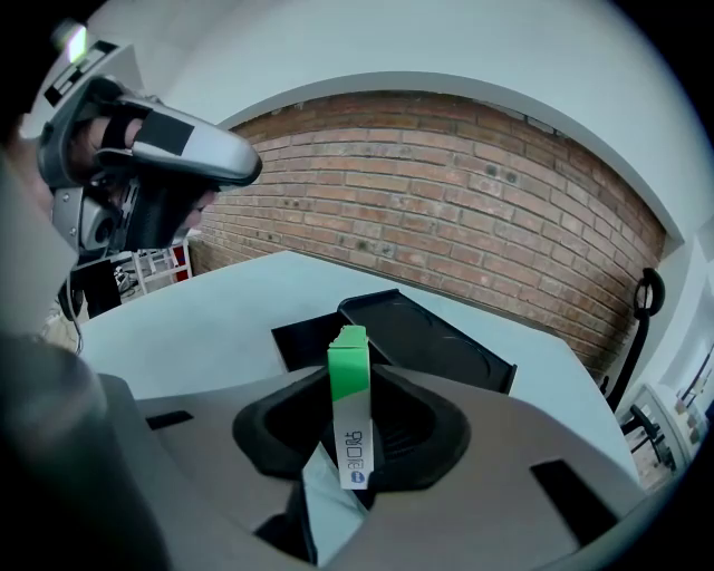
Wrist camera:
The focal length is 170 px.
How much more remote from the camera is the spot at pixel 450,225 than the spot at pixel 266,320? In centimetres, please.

about 18.8 centimeters

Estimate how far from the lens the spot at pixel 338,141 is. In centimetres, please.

about 52.8 centimeters

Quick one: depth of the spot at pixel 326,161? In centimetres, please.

about 57.2 centimeters

